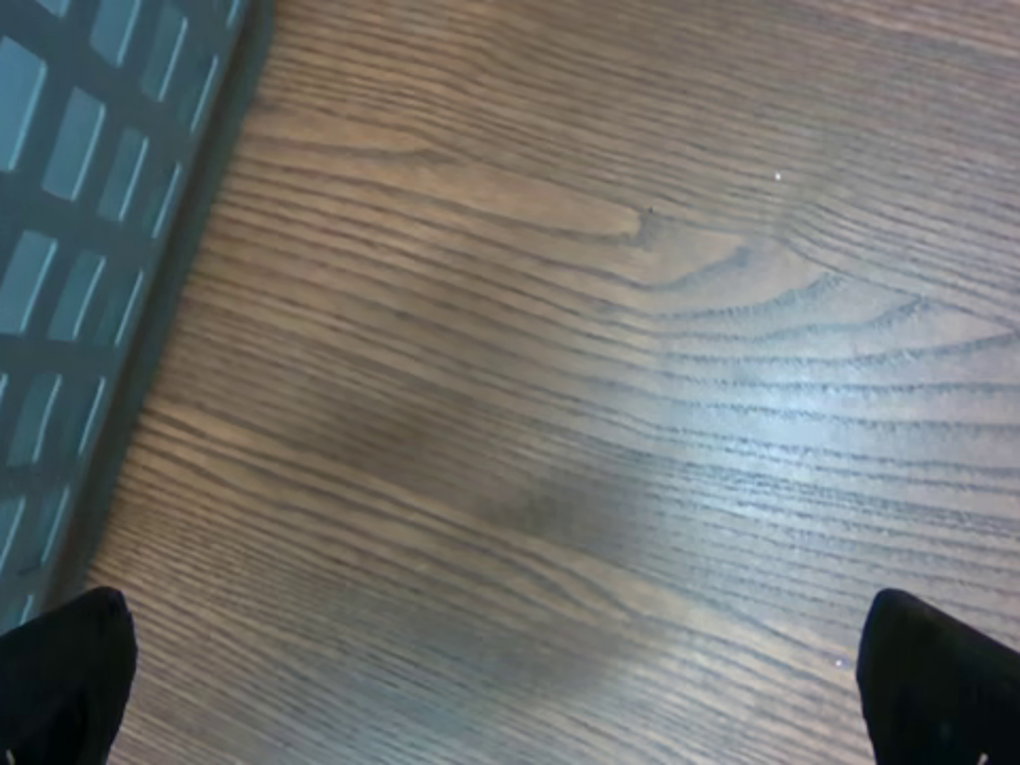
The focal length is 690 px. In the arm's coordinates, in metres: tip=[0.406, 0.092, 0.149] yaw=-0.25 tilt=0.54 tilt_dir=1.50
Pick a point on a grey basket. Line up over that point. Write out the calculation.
Grey basket: at (22, 120)
Spot straight below the gripper: (529, 512)
Error right in the picture ≈ -0.107 m
Error up in the picture ≈ 0.096 m
Picture right, in the arm's axes = (cos(yaw), sin(yaw)) = (cos(-0.25), sin(-0.25)) = (0.969, -0.247)
Picture up, in the arm's axes = (-sin(yaw), cos(yaw)) = (0.247, 0.969)
Move = error right × picture right + error up × picture up = -0.107 × (0.969, -0.247) + 0.096 × (0.247, 0.969) = (-0.080, 0.119) m
Target = tip + move = (0.406, 0.092) + (-0.080, 0.119) = (0.326, 0.211) m
Length of the move = √((-0.080)² + 0.119²) = 0.143 m
Lined up before moving (within 0.02 m)? 0.143 ≥ 0.02, so no
